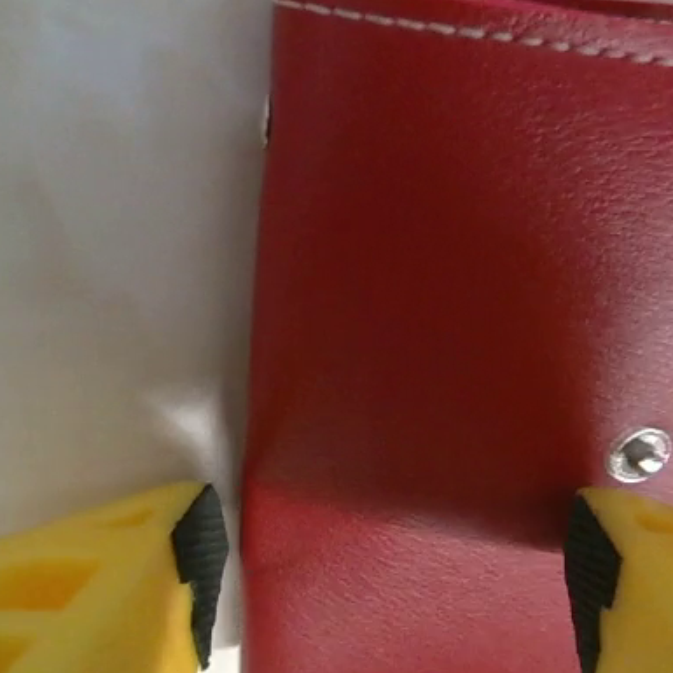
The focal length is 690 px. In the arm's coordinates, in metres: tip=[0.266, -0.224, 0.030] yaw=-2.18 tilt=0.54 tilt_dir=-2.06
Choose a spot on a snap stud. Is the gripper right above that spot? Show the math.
Snap stud: at (640, 453)
Where the gripper would land: (394, 519)
Offset right in the picture ≈ 0.030 m
Offset up in the picture ≈ 0.008 m
Picture right, in the arm's axes = (cos(yaw), sin(yaw)) = (cos(-2.18), sin(-2.18)) = (-0.572, -0.820)
Picture up, in the arm's axes = (-sin(yaw), cos(yaw)) = (0.820, -0.572)
Move = offset right × picture right + offset up × picture up = 0.030 × (-0.572, -0.820) + 0.008 × (0.820, -0.572) = (-0.011, -0.029) m
Target = tip + move = (0.266, -0.224) + (-0.011, -0.029) = (0.255, -0.253) m
Length of the move = √((-0.011)² + (-0.029)²) = 0.031 m
Lined up (within 0.02 m)? 0.031 ≥ 0.02, so no
